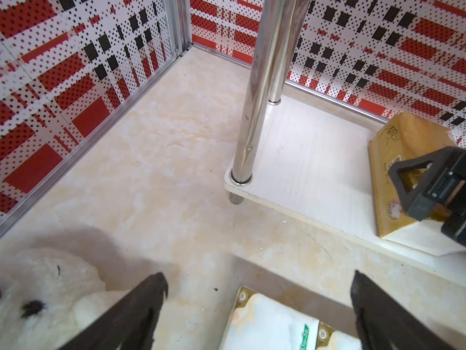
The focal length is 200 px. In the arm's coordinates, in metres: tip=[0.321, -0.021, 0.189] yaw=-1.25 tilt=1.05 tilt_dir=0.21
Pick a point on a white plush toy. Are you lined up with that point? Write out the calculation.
White plush toy: pixel (33, 288)
Going straight down, the gripper lands at: (226, 298)
Gap right in the picture ~ -0.165 m
Gap up in the picture ~ 0.004 m
Picture right, in the arm's axes = (cos(yaw), sin(yaw)) = (cos(-1.25), sin(-1.25)) = (0.315, -0.949)
Picture up, in the arm's axes = (-sin(yaw), cos(yaw)) = (0.949, 0.315)
Move = gap right * picture right + gap up * picture up = -0.165 * (0.315, -0.949) + 0.004 * (0.949, 0.315) = (-0.048, 0.158) m
Goal = tip + move = (0.321, -0.021) + (-0.048, 0.158) = (0.273, 0.137) m
Distance to move = sqrt((-0.048)**2 + 0.158**2) = 0.165 m
Lined up (within 0.02 m)? 0.165 >= 0.02, so no
